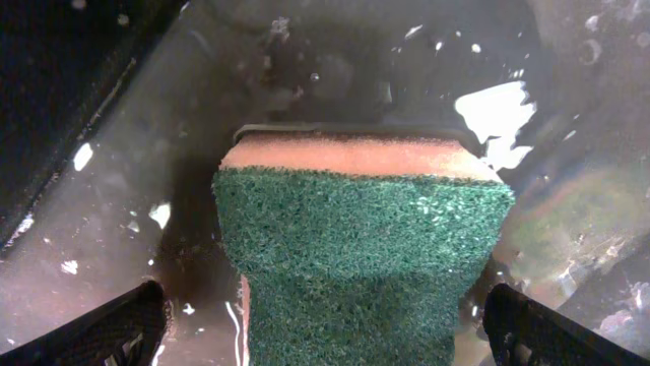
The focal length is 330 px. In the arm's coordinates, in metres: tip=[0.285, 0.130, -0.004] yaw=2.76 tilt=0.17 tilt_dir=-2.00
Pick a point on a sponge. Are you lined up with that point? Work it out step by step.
Sponge: at (360, 248)
Spot straight below the gripper: (322, 300)
Gap right in the image ≈ 0.008 m
Gap up in the image ≈ 0.027 m
Image right, in the arm's axes = (cos(yaw), sin(yaw)) = (cos(2.76), sin(2.76)) = (-0.928, 0.372)
Image up, in the arm's axes = (-sin(yaw), cos(yaw)) = (-0.372, -0.928)
Move = gap right × image right + gap up × image up = 0.008 × (-0.928, 0.372) + 0.027 × (-0.372, -0.928) = (-0.017, -0.022) m
Goal = tip + move = (0.285, 0.130) + (-0.017, -0.022) = (0.268, 0.108) m
Distance to move = √((-0.017)² + (-0.022)²) = 0.028 m
Lined up (within 0.02 m)? 0.028 ≥ 0.02, so no
